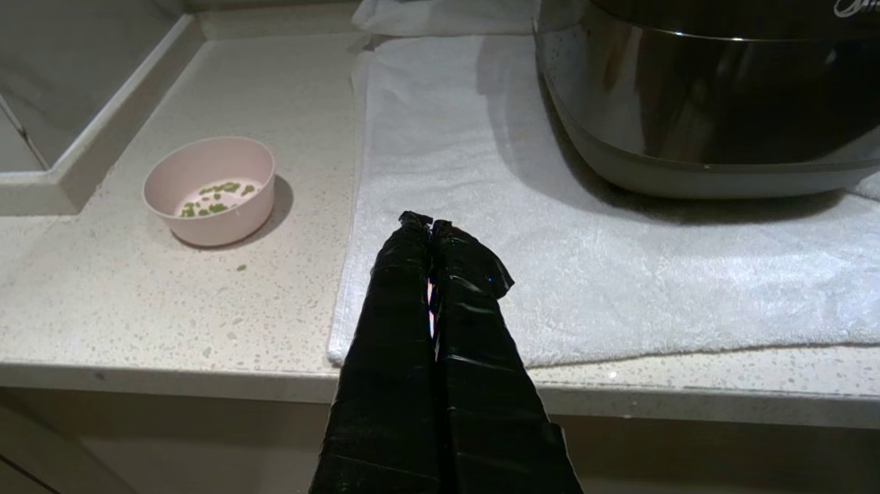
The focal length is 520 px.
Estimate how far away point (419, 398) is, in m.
0.08
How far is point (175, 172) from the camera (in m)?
0.50
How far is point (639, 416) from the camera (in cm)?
35.7
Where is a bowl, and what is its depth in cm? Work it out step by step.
Pixel: (208, 185)
Endpoints: (143, 191), (274, 191)
Size in the image = 274 - 143 = 131 px
Real size ≈ 12.2 cm
Distance from the camera = focal length × real size / size in the image = 520 × 12.2 / 131 = 48.4 cm
